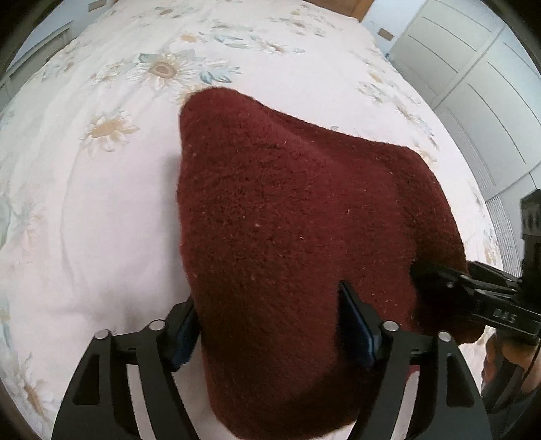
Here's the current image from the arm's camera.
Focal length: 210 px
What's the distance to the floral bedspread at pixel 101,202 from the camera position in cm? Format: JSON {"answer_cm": 12.7}
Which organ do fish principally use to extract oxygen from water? Fish principally use their gills to extract oxygen from water.
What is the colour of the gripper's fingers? Black
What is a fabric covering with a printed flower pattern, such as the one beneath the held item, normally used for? It is normally used to cover and decorate a surface such as a bed.
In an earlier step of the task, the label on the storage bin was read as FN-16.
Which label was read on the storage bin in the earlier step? FN-16
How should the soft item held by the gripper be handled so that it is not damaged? Grip gently and avoid pulling sharply
